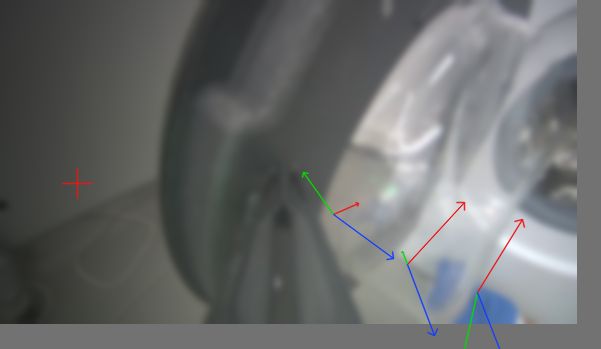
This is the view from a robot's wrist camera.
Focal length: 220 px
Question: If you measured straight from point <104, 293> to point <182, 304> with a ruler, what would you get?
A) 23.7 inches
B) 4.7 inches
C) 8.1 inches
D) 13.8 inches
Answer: C

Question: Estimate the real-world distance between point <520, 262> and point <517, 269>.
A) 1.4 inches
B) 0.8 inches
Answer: B

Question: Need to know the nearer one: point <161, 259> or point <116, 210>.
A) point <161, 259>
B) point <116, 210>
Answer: A

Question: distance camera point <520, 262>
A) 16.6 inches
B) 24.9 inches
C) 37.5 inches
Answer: A

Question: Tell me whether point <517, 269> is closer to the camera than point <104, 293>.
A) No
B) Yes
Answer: B

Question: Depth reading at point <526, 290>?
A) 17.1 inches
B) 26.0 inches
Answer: A

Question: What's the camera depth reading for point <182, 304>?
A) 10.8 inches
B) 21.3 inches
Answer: B

